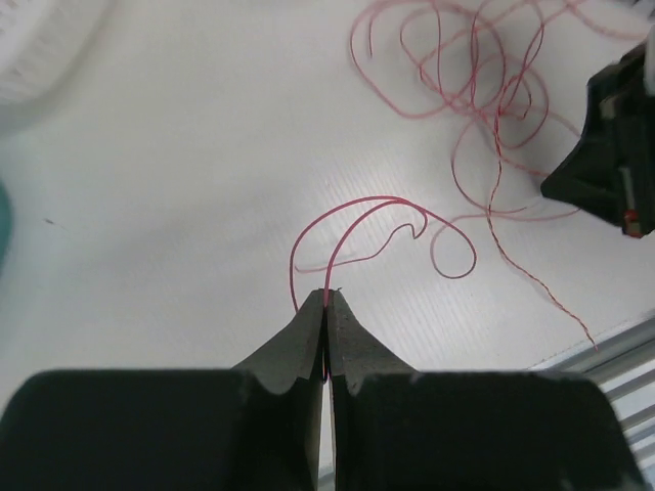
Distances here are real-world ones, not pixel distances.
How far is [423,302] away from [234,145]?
19.9 centimetres

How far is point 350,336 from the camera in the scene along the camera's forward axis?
9.7 centimetres

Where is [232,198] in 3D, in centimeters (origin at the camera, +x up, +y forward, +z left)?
(4.2, 31.8, 7.7)

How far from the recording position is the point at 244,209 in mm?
319

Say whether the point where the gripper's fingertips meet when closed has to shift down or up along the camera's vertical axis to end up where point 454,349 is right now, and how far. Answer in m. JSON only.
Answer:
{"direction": "down", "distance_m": 0.066}

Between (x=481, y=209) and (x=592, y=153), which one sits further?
(x=481, y=209)

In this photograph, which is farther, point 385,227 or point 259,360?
point 385,227

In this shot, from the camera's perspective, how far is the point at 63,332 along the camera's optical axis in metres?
0.314

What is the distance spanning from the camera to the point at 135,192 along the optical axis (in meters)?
0.312

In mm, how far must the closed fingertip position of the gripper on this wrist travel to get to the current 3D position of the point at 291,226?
180

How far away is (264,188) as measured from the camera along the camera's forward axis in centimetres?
32.0

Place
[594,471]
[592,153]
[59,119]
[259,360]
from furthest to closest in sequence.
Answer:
[59,119]
[592,153]
[259,360]
[594,471]

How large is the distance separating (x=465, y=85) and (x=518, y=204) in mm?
108

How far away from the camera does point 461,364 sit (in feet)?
1.119

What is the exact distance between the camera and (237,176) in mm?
317

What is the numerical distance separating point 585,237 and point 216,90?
0.331 metres

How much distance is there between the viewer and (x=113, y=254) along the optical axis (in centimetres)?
31.3

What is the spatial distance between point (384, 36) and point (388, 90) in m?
0.043

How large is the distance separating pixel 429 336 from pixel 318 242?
12.1 cm

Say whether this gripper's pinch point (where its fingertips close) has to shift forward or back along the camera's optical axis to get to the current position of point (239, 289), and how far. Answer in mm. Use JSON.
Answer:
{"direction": "forward", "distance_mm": 173}

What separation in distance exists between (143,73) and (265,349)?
0.984 feet

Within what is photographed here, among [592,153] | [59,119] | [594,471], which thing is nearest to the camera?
[594,471]

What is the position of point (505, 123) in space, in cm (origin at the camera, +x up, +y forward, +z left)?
(10.7, 33.2, -14.6)

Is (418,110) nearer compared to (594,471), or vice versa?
(594,471)

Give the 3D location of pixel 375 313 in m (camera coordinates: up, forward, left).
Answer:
(-0.051, 0.332, -0.037)

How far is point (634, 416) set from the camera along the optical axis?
35.6cm

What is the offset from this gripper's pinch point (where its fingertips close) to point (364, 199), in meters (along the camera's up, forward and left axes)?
(0.059, 0.177, -0.030)
